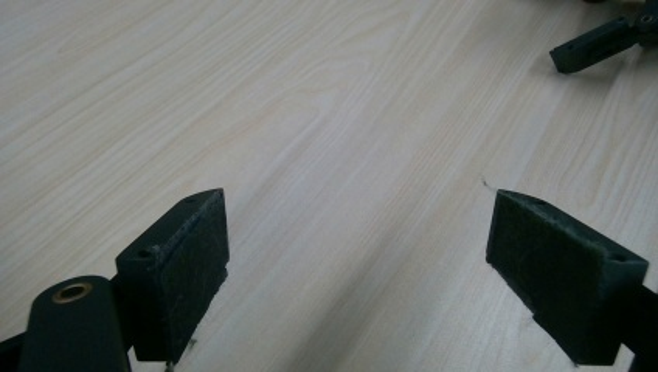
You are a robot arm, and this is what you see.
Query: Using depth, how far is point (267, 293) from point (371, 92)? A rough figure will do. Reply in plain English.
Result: The distance is about 145mm.
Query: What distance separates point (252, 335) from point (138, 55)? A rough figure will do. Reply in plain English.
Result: That's roughly 216mm.
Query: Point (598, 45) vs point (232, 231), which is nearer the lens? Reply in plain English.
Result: Point (232, 231) is closer to the camera.
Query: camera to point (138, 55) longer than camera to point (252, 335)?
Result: Yes
